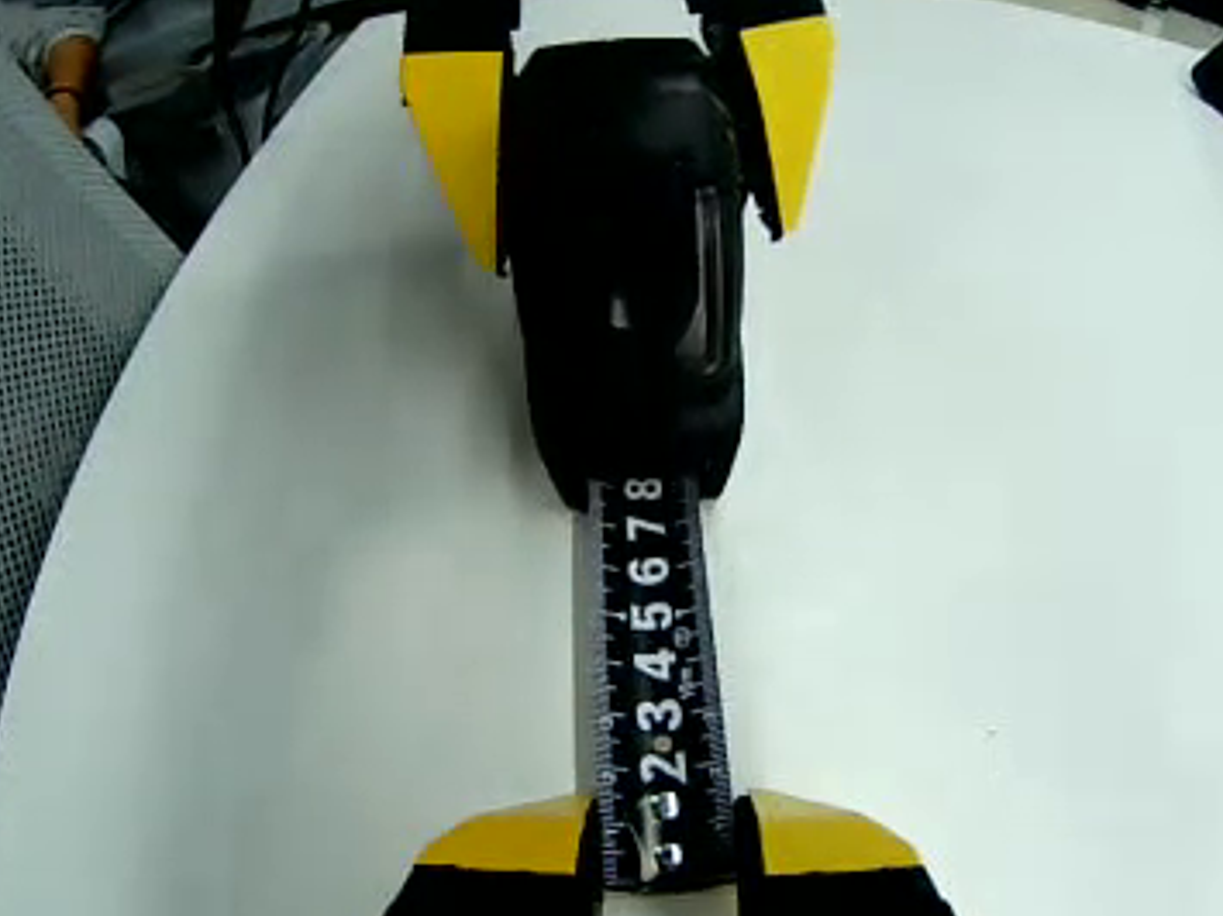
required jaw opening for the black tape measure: 0.023m
